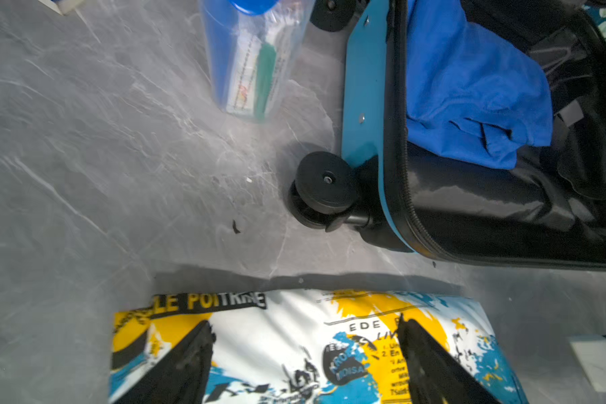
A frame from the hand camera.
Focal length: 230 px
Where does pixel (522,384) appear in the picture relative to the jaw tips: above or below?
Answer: Below.
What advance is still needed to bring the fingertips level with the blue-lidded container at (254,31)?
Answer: Approx. 4.0 inches.
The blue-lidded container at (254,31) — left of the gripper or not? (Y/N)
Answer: Y.
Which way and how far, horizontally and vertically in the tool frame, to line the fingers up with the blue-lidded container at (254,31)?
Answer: Left 1.2 inches; up 4.5 inches.
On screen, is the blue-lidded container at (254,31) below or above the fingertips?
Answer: Above.
